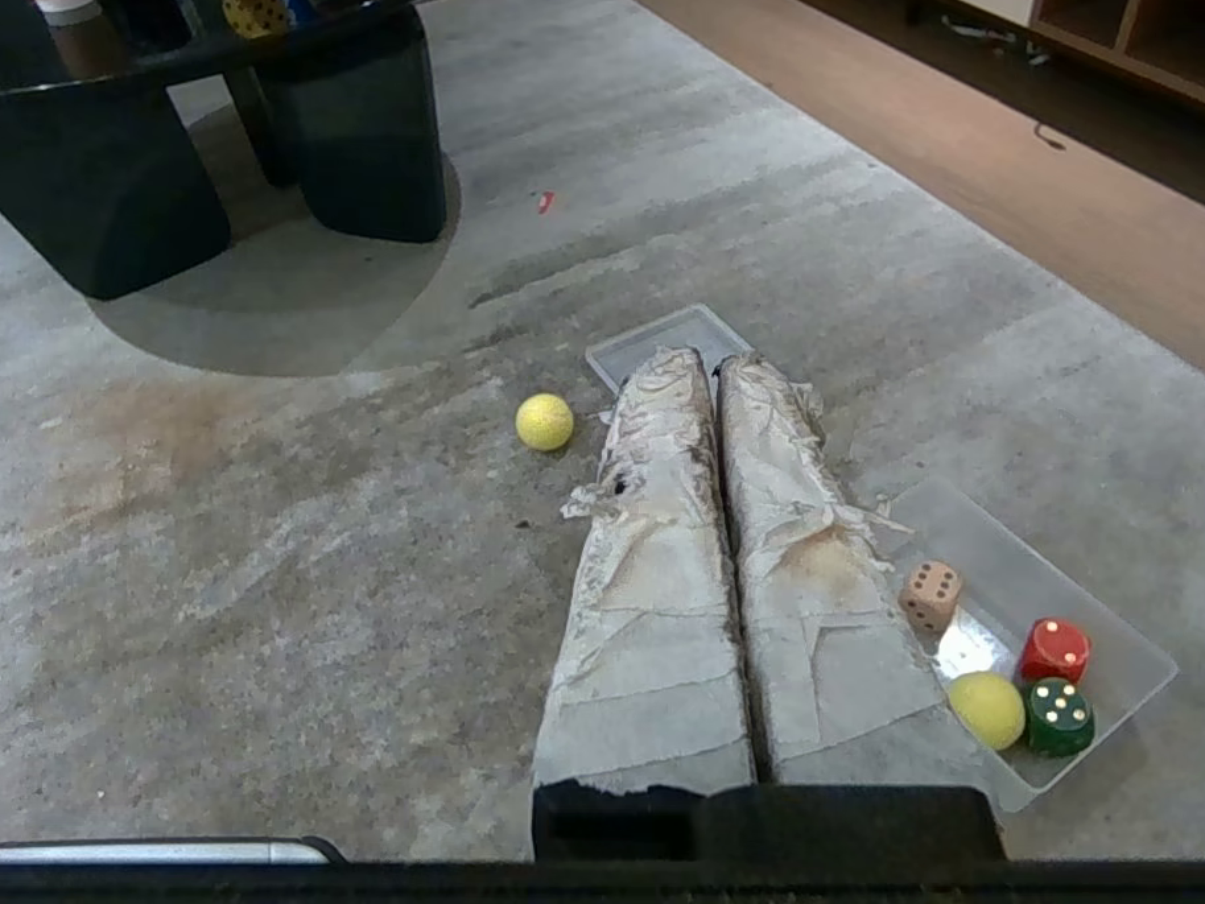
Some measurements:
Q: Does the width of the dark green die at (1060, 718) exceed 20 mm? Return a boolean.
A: true
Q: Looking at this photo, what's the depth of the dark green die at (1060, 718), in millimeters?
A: ~676 mm
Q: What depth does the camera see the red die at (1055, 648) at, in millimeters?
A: ~719 mm
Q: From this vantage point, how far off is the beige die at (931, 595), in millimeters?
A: ~768 mm
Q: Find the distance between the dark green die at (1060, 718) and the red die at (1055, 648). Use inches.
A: ~2.5 in
